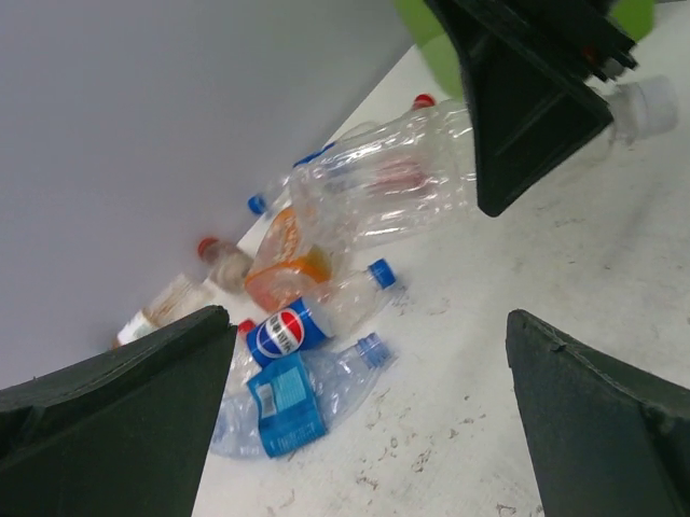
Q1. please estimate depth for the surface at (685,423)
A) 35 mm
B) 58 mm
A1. B

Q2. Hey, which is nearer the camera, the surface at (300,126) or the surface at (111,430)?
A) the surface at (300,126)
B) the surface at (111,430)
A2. B

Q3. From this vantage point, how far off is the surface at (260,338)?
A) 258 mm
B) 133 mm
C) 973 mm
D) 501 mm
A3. D

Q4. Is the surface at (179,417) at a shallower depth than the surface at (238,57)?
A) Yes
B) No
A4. A

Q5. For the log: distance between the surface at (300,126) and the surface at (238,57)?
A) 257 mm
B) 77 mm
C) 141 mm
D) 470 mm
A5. C

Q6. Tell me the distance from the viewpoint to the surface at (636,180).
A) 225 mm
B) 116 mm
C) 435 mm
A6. C

